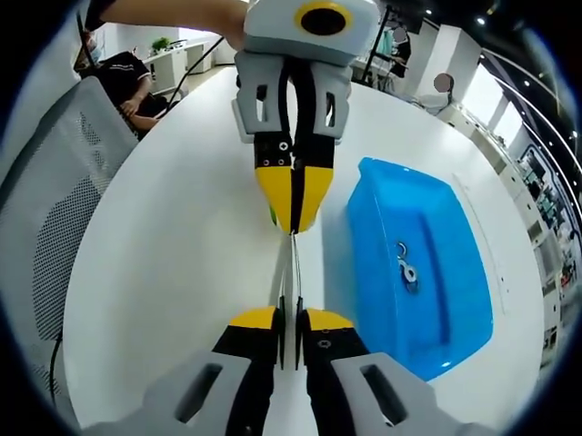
Compared with the spot at pixel x=219, y=375, the spot at pixel x=202, y=137 is farther from the lens by 17.6 centimetres.
The spot at pixel x=160, y=121 sits 24.3 centimetres from the camera.
The depth of the spot at pixel x=200, y=79 exceeds that of the spot at pixel x=182, y=188 by 220.9 centimetres.
From the viewpoint, the spot at pixel x=212, y=113 is farther than the spot at pixel x=420, y=219 by approximately 7.1 centimetres.
Taking depth into account, the spot at pixel x=212, y=113 and the spot at pixel x=420, y=219 are 33.9 centimetres apart.
